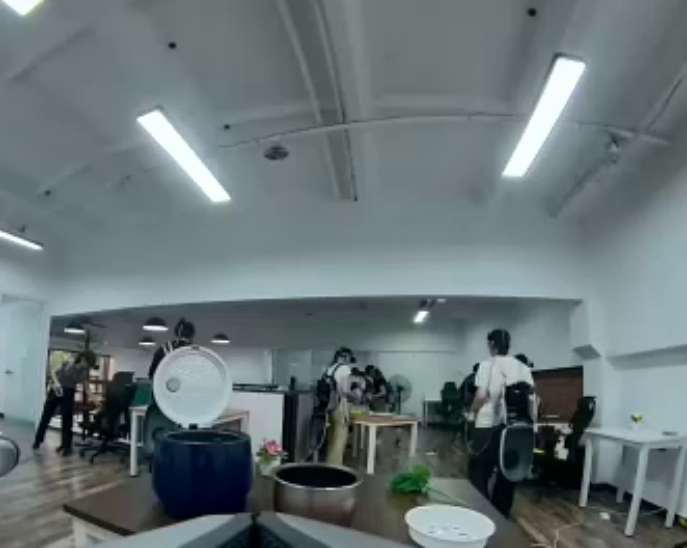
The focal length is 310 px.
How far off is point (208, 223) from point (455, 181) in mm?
3159

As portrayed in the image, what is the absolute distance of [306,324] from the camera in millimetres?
5892

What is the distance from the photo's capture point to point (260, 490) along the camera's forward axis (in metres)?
0.82

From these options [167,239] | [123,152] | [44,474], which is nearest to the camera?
[44,474]

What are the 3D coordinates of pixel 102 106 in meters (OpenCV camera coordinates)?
(-2.205, -1.838, 2.512)

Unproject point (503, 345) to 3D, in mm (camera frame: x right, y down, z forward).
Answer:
(1401, 551, 2670)

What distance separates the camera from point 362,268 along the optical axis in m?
3.77

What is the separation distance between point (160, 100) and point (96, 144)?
1.10m

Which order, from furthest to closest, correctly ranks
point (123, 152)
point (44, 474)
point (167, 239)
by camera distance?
1. point (167, 239)
2. point (123, 152)
3. point (44, 474)

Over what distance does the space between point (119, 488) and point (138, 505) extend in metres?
0.15

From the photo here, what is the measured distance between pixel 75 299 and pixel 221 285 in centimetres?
292.0

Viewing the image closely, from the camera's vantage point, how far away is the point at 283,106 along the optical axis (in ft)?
9.53

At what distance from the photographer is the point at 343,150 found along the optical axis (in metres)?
3.26

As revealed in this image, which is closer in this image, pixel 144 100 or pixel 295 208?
pixel 144 100

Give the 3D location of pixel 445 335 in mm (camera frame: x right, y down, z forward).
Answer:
(1924, 1075, 5925)

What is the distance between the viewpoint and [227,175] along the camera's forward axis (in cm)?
375.2

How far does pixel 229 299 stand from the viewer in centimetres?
380.4

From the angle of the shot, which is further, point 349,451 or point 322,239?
point 349,451

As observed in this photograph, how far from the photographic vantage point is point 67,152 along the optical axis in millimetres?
2897

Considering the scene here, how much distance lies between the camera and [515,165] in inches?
99.76

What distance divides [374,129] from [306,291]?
6.107 ft

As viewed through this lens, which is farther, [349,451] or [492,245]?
[349,451]

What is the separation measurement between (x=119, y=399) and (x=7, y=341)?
3.50 metres
